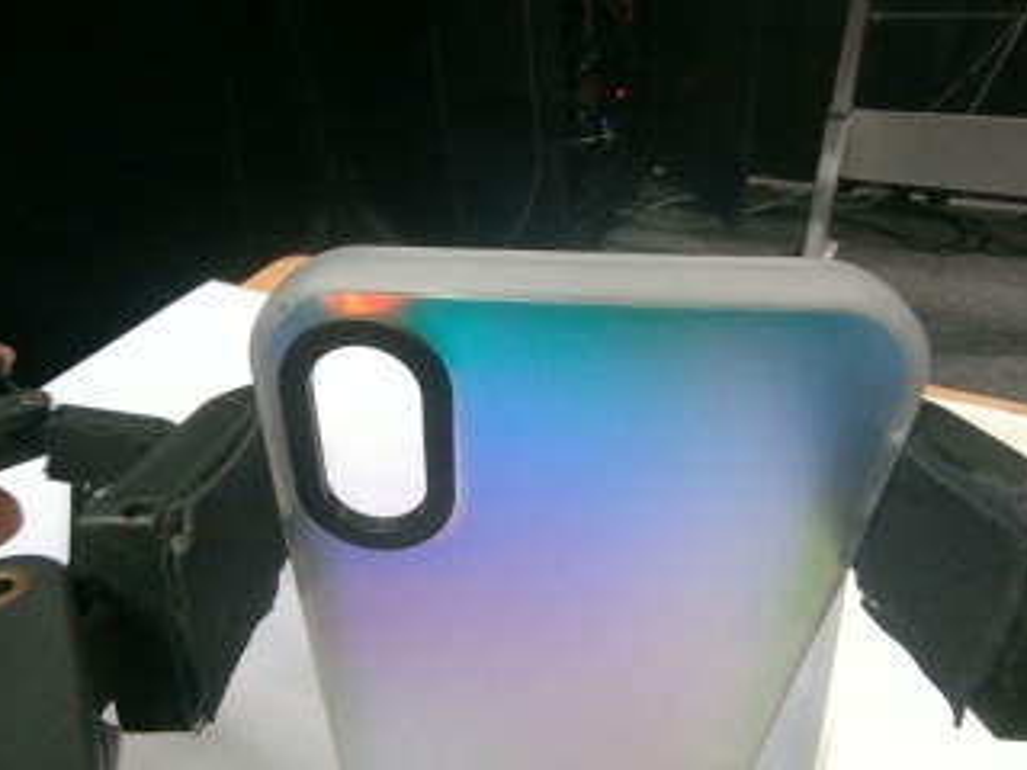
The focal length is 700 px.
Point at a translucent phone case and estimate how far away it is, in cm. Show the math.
Pixel: (563, 620)
Edges: (284, 508), (871, 508)
Span in the image = 871 - 284 = 587 px
True span ≈ 6.5 cm
Distance from the camera = focal length · true span / span in the image = 700 · 6.5 / 587 = 7.8 cm
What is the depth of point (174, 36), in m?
1.26
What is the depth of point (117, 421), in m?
0.22
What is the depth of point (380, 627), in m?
0.09
